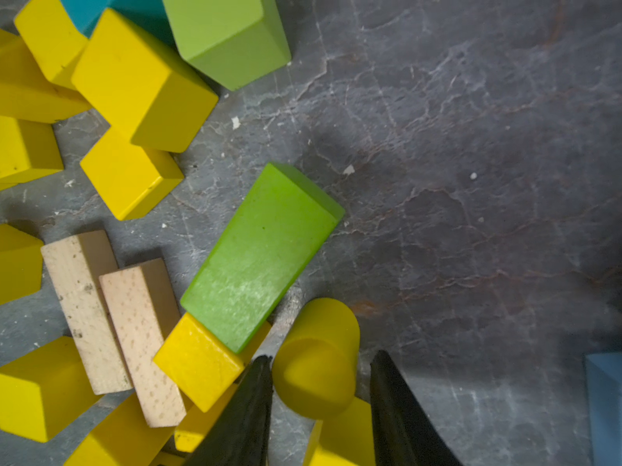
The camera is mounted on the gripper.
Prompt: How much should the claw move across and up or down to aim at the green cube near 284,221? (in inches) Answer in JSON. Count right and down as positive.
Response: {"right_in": -0.5, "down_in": -2.0}

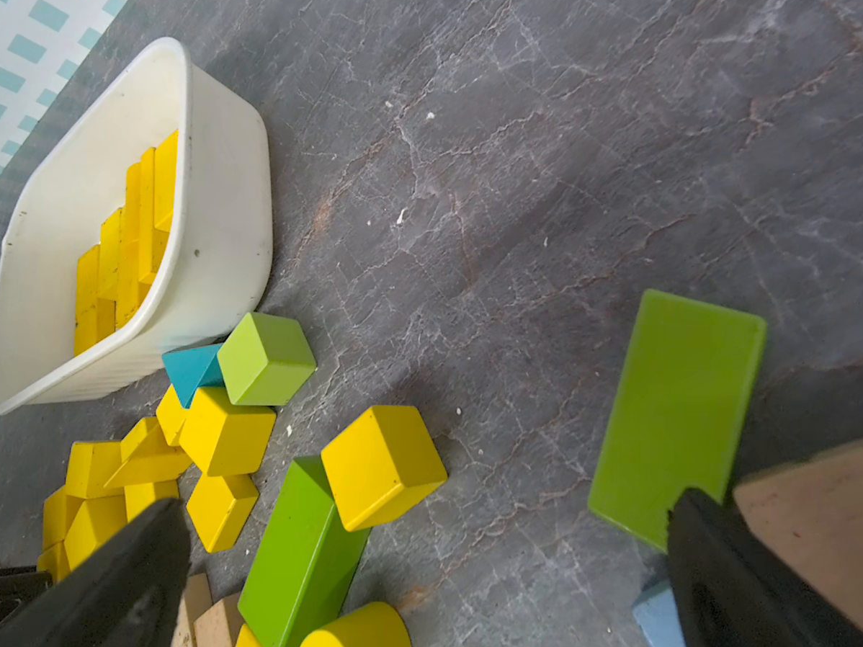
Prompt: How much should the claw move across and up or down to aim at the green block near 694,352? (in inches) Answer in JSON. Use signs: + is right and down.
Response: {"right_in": 2.7, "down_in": -0.5}

